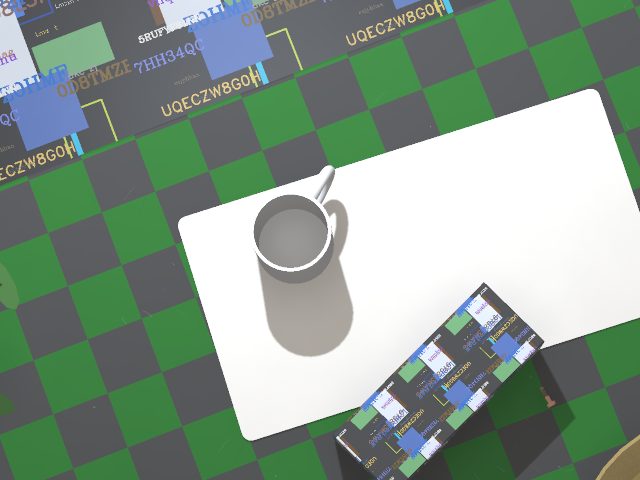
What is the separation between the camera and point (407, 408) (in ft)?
6.248

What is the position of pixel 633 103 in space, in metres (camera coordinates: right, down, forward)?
(0.282, -0.123, 2.009)

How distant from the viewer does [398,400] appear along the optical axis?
1.906m

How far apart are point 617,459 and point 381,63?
41.4 centimetres

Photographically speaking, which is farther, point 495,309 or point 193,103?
point 193,103

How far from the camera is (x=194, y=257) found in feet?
6.559

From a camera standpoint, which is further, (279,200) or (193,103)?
(193,103)

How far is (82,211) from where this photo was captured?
6.595 ft

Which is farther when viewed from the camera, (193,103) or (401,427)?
(193,103)

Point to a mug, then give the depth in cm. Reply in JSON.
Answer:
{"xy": [295, 232], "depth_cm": 199.6}

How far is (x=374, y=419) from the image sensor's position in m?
1.904

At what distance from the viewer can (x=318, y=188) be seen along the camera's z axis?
6.340ft

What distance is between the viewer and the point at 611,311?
6.497 feet

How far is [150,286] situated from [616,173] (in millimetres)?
428

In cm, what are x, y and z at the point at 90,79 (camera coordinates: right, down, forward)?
(-27.7, -19.4, 269.8)

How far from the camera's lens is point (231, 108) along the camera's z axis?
2020 millimetres

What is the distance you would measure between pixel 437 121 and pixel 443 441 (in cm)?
30.0
